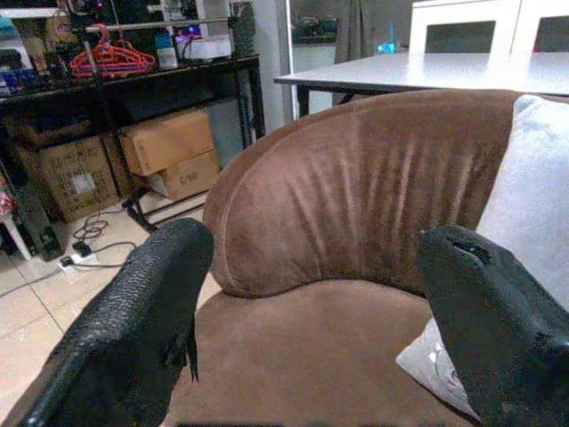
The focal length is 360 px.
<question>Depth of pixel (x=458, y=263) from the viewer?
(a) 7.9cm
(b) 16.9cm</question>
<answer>a</answer>
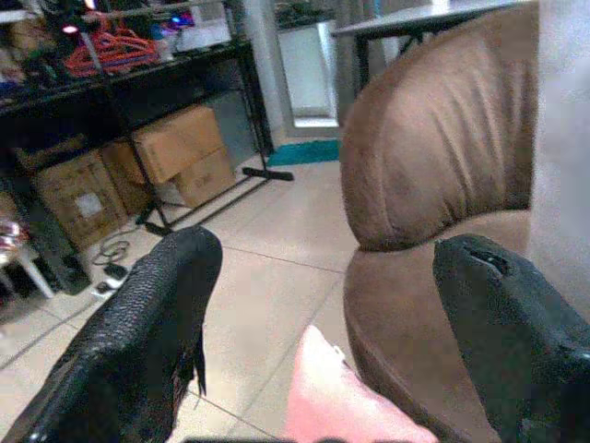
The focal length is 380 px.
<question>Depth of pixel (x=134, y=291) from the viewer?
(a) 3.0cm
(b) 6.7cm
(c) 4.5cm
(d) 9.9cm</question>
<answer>b</answer>
